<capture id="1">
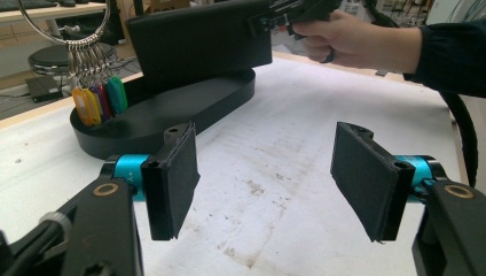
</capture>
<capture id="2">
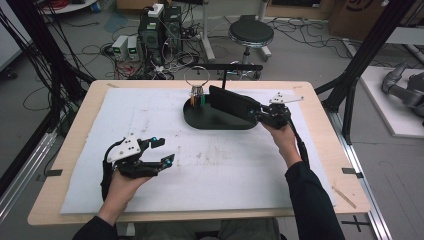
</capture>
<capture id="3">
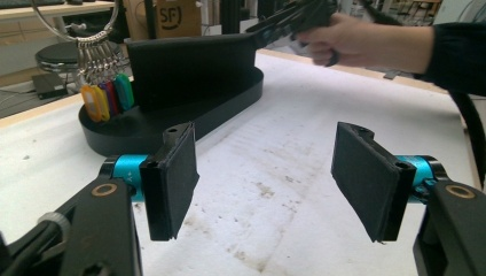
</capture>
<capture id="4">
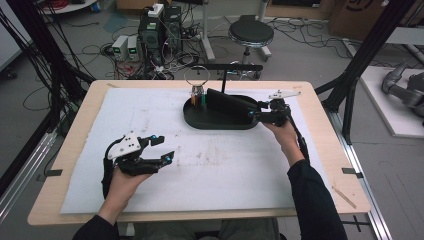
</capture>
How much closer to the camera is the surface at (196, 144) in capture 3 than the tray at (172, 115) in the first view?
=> 59mm
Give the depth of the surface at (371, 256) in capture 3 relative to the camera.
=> About 187mm
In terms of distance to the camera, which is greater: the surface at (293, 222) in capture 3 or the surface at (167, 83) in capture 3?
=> The surface at (167, 83) in capture 3
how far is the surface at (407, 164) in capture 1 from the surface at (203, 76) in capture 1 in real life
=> About 341mm
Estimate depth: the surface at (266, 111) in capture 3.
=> About 372mm
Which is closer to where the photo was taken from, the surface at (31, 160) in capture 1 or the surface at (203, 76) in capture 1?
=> The surface at (31, 160) in capture 1
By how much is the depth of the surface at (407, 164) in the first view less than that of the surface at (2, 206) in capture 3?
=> 143mm
